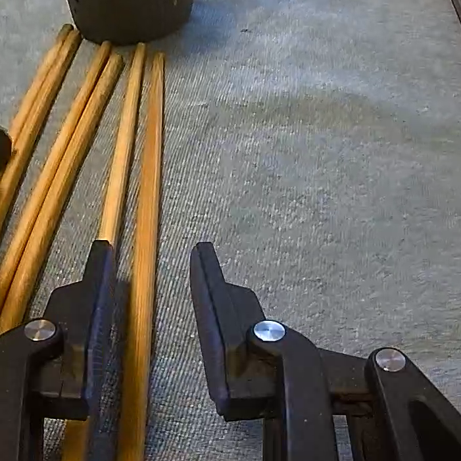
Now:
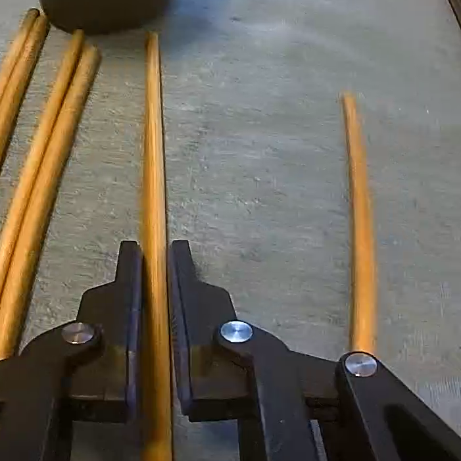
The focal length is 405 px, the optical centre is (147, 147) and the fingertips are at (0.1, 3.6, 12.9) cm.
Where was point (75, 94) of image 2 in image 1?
[99, 94]
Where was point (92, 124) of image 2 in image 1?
[112, 120]
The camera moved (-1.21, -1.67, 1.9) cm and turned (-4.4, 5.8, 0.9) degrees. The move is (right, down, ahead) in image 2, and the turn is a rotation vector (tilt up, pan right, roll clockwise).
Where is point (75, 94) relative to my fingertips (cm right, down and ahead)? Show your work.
In image 1: (99, 94)
Lens distortion: small
Corrected for the turn = (99, 94) rotated by (4.4, -5.8, -0.9) degrees = (55, 62)
Parallax in y = 62 - 94 = -32 px
Pixels from centre = 62 - 147 = -85 px
Depth = (focal length * move down - pixels from centre * move ahead) / parallax = (405 * (-1.67) - (-85) * 1.9) / (-32) = (-676.35 - (-161.5)) / (-32) = -514.85 / (-32) = 16.1 cm
Right of the camera = (x - centre x) * depth / focal length = (75 - 147) * 16.1 / 405 = -2.9 cm
Down from the camera = (y - centre y) * depth / focal length = (94 - 147) * 16.1 / 405 = -2.1 cm
From the fingertips = (right, down, depth) - fingertips = (-2.9, -2.1, 16.1) - (0.1, 3.6, 12.9) = (-3.0, -5.7, 3.2) cm
If I closed now, would that point be between the fingertips? no
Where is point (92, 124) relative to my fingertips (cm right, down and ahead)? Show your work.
In image 1: (112, 120)
Lens distortion: small
Corrected for the turn = (112, 120) rotated by (4.4, -5.8, -0.9) degrees = (69, 89)
Parallax in y = 89 - 124 = -35 px
Pixels from centre = 89 - 147 = -58 px
Depth = (focal length * move down - pixels from centre * move ahead) / parallax = (405 * (-1.67) - (-58) * 1.9) / (-35) = (-676.35 - (-110.2)) / (-35) = -566.15 / (-35) = 16.2 cm
Right of the camera = (x - centre x) * depth / focal length = (92 - 147) * 16.2 / 405 = -2.2 cm
Down from the camera = (y - centre y) * depth / focal length = (124 - 147) * 16.2 / 405 = -0.9 cm
From the fingertips = (right, down, depth) - fingertips = (-2.2, -0.9, 16.2) - (0.1, 3.6, 12.9) = (-2.3, -4.5, 3.3) cm
If I closed now, would that point be between the fingertips? no
